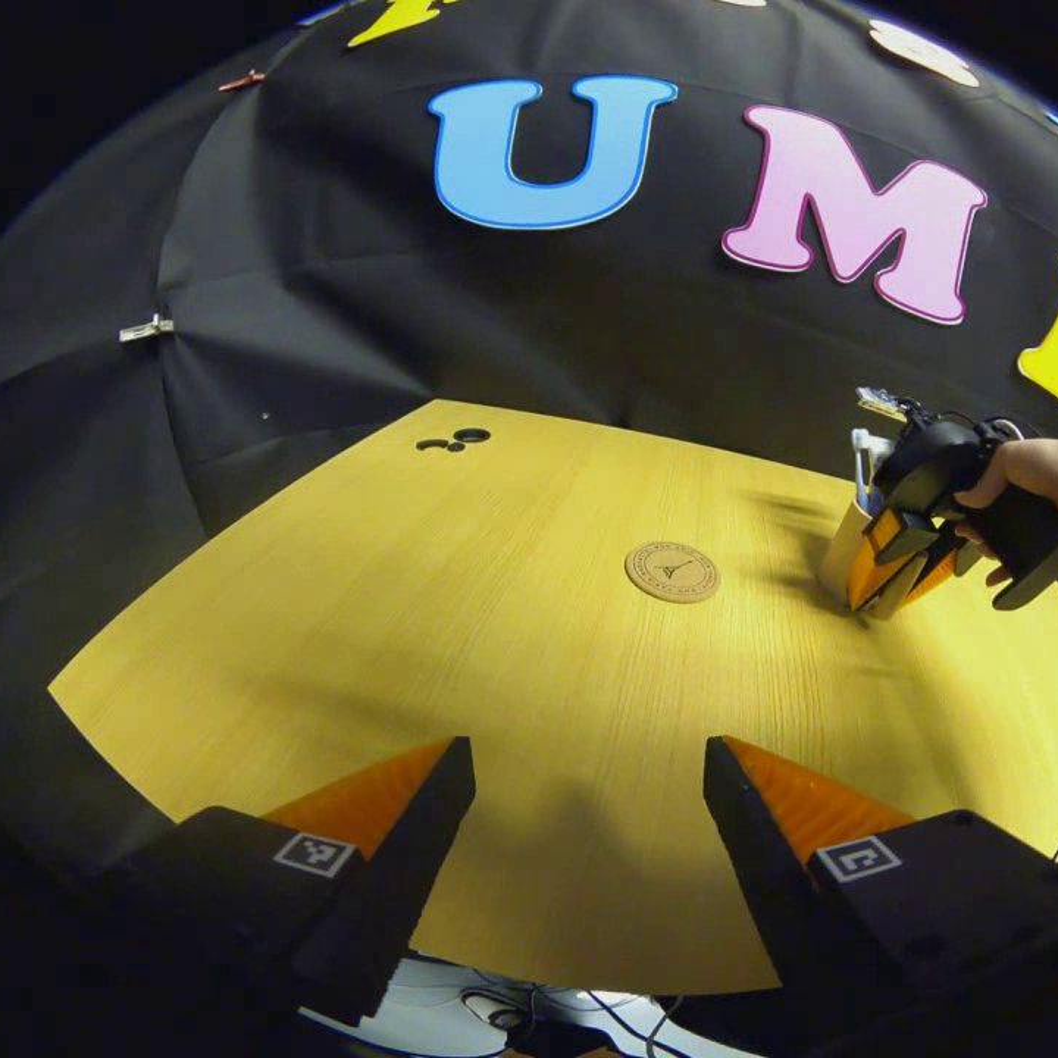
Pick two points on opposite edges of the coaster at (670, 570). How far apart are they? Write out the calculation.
True span: about 9.4 cm
Edges: (625, 558), (718, 585)
Span in pixels = sqrt((718 - 625)^2 + (585 - 558)^2) = 97 px
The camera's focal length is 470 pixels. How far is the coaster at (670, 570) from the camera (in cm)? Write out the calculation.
Depth = focal length * true span / span in pixels = 470 * 9.4 / 97 = 45.5 cm
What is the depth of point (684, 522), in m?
0.529
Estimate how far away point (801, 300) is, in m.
0.519
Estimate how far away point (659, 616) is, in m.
0.387
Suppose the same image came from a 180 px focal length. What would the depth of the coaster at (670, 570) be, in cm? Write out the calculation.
Depth = focal length * true span / span in pixels = 180 * 9.4 / 97 = 17.4 cm
